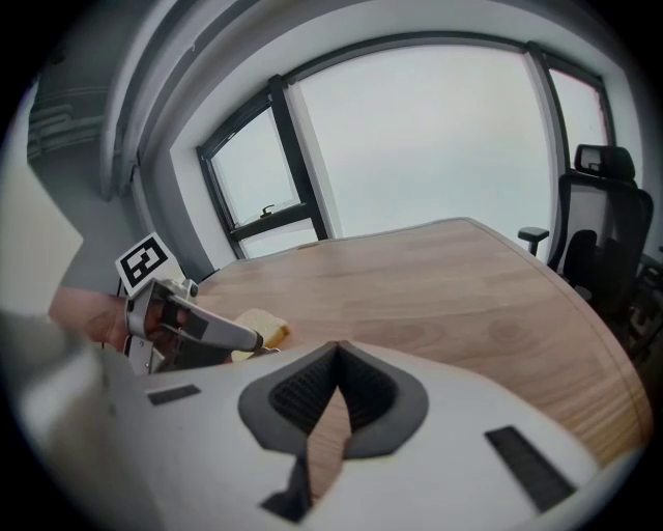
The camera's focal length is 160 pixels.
[request] What distance separates the spot at 303,177 from the camera?
[reply] 33.7 inches
[request] Find the distance between the spot at 220,191 and the spot at 421,370.
[reply] 64.7 inches
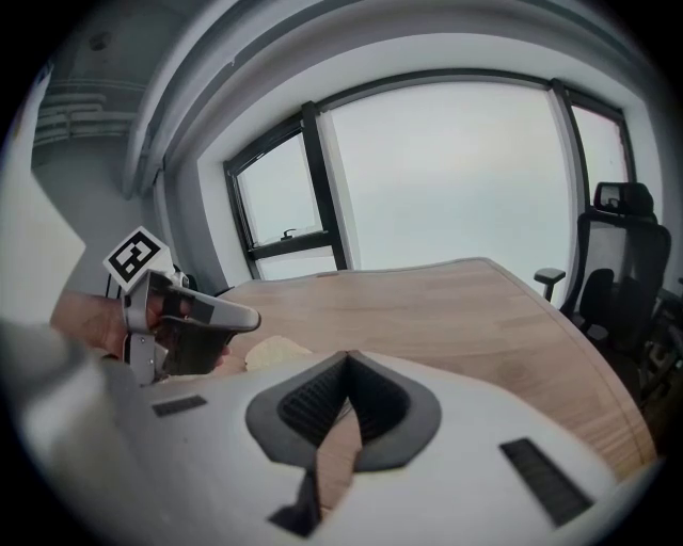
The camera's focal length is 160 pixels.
[request] What distance separates the spot at 211,212 from the camera?
[reply] 41.1 inches
[request] Find the distance between the spot at 202,233 and the spot at 210,215.
[reply] 7.3 inches
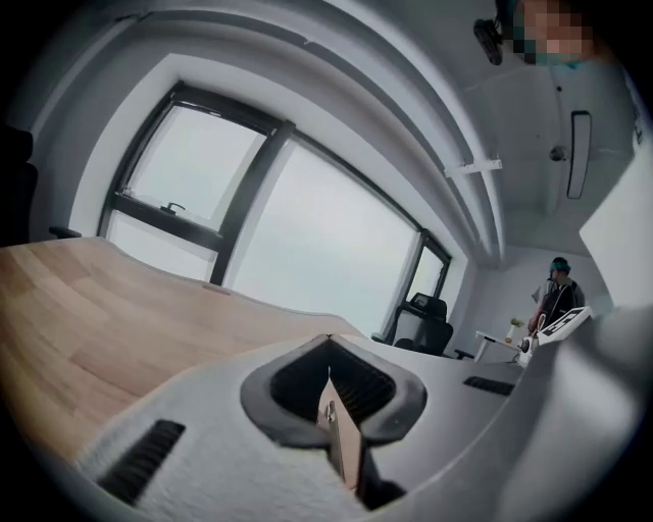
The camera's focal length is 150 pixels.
[request] What distance separates the spot at 437,216 from the camera?
[reply] 48.4 inches
[request] Find the distance between the spot at 346,223 and the spot at 448,299.
[reply] 75.3 inches
